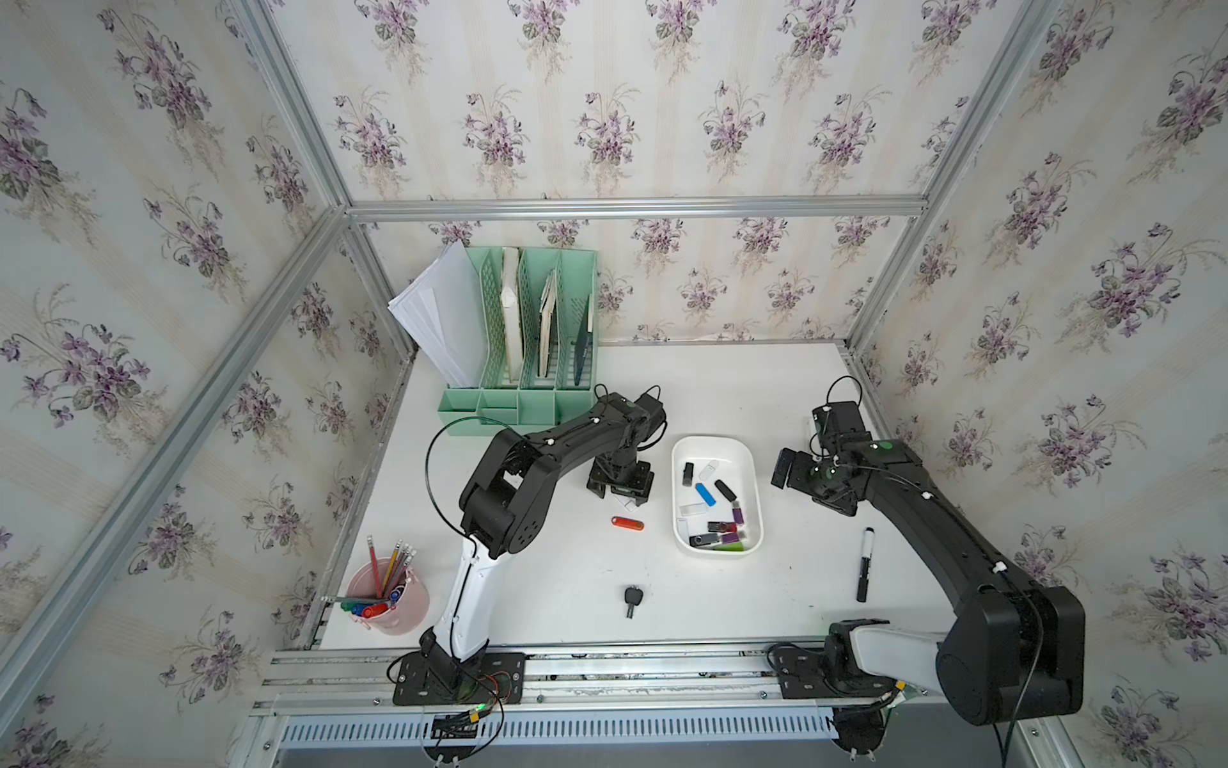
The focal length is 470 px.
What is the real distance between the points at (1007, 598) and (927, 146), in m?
0.849
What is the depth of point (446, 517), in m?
0.510
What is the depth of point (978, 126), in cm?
83.9
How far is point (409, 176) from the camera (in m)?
0.933
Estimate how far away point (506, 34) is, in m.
0.765
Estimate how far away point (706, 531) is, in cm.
90.1
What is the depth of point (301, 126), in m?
0.819
